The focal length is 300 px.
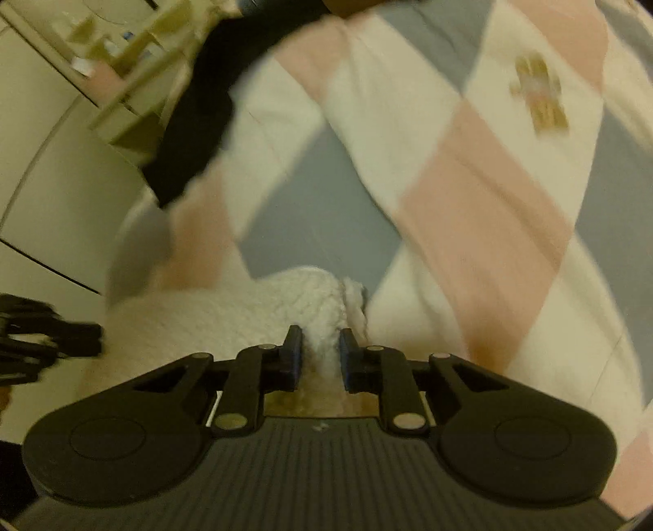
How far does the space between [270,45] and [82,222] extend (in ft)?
4.20

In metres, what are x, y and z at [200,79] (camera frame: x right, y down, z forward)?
(-0.161, -0.241, 0.327)

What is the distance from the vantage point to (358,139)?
236 mm

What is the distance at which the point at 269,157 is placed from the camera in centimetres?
28.6

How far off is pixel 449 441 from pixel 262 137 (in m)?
0.32

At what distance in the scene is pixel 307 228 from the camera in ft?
0.79

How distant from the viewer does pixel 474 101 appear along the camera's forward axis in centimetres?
21.0

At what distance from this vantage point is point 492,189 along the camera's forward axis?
192 millimetres

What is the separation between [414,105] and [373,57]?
0.226 feet

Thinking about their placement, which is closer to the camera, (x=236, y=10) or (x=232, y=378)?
(x=232, y=378)

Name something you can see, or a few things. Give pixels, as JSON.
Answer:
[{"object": "fleece", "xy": [228, 314]}]

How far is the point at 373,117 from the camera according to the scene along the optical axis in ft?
0.77

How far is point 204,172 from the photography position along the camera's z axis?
1.163 ft

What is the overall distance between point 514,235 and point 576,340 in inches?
3.25

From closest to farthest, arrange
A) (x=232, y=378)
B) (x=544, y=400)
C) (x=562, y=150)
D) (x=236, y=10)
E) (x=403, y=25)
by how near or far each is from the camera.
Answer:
(x=544, y=400) < (x=232, y=378) < (x=562, y=150) < (x=403, y=25) < (x=236, y=10)

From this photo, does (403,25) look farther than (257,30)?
No

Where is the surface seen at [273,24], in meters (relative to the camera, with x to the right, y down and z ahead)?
(-0.065, -0.318, 0.312)

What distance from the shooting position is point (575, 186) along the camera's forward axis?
6.21 inches
